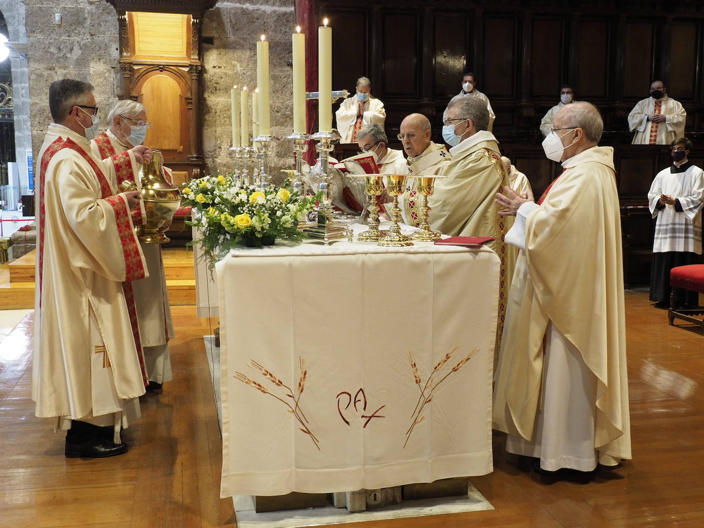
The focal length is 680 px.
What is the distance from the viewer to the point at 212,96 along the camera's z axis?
10.2 m

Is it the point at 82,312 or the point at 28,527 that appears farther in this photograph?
the point at 82,312

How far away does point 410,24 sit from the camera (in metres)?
10.0

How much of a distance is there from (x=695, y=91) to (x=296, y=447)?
10.4 m

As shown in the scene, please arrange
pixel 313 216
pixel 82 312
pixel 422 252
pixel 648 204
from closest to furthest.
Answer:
pixel 422 252
pixel 82 312
pixel 313 216
pixel 648 204

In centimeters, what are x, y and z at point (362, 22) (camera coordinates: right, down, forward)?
(15, -347, 984)

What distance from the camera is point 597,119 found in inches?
119

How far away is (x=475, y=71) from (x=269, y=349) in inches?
339

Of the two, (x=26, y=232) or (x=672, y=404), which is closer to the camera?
(x=672, y=404)

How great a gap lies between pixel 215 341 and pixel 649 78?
838cm

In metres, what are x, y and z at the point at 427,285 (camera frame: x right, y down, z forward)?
(0.29, 0.08, 2.64)

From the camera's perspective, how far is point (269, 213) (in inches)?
107

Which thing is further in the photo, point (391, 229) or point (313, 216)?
point (313, 216)

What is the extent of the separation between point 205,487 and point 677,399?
3.00 meters

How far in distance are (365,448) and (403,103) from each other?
8.04 metres

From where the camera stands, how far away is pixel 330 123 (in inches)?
106

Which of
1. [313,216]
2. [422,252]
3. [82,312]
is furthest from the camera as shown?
[313,216]

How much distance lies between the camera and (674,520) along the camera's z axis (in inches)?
108

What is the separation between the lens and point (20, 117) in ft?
36.4

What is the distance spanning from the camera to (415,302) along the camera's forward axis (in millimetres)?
2637

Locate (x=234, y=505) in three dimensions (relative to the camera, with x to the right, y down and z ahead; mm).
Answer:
(-481, 993, 2805)

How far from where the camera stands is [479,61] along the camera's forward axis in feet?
33.5

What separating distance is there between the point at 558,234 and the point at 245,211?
133 centimetres
